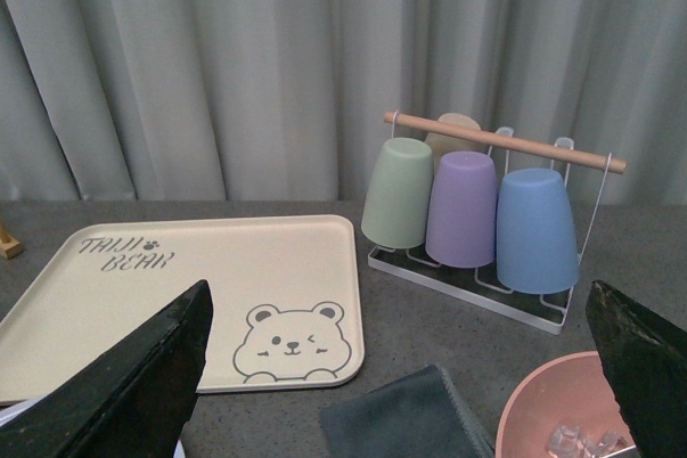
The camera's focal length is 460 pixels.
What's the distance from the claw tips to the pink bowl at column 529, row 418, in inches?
11.1
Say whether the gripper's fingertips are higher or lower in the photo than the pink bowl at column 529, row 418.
higher
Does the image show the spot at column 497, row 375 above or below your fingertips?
below
